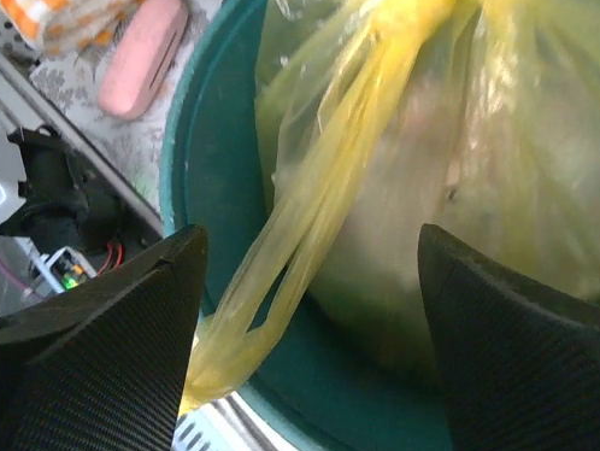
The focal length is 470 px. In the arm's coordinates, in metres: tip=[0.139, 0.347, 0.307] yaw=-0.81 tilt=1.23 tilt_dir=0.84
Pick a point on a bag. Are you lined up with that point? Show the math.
Bag: at (474, 74)
Where the gripper would land, going straight down: (322, 242)
Gap right in the picture: about 0.060 m
Gap up in the picture: about 0.066 m
Picture right, in the arm's axes = (cos(yaw), sin(yaw)) = (cos(-0.81), sin(-0.81)) = (0.689, -0.724)
Picture up, in the arm's axes = (-sin(yaw), cos(yaw)) = (0.724, 0.689)
Move = gap right * picture right + gap up * picture up = 0.060 * (0.689, -0.724) + 0.066 * (0.724, 0.689) = (0.089, 0.002) m
Goal = tip + move = (0.139, 0.347) + (0.089, 0.002) = (0.228, 0.349) m
Distance to move = sqrt(0.089^2 + 0.002^2) = 0.089 m
Lined up (within 0.02 m)? 0.089 >= 0.02, so no
